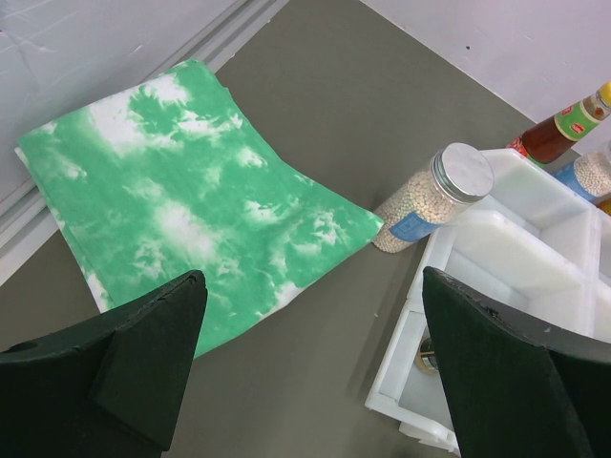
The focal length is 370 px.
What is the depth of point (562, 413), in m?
0.064
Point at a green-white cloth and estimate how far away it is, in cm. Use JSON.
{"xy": [159, 181], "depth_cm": 35.8}
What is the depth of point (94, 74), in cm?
40.1
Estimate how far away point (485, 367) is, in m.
0.094
